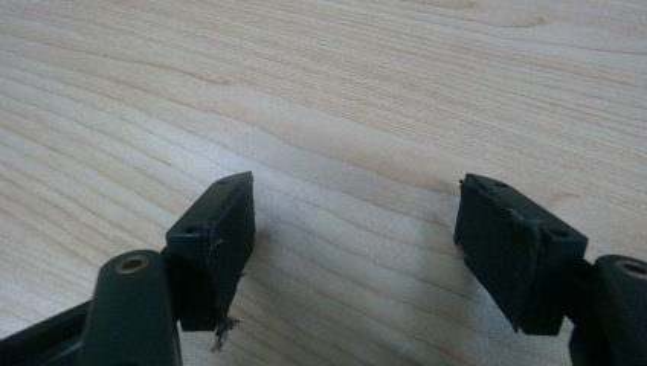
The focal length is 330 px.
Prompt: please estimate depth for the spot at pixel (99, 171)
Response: 4.7 in

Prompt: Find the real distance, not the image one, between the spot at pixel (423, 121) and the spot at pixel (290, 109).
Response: 2.1 in

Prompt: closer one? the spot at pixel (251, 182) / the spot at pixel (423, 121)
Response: The spot at pixel (251, 182)

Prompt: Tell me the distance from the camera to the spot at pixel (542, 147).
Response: 5.0 in

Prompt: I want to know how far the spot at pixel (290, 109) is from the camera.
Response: 5.3 in

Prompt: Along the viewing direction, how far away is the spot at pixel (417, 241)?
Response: 4.3 in

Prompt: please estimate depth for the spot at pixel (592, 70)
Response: 5.7 in

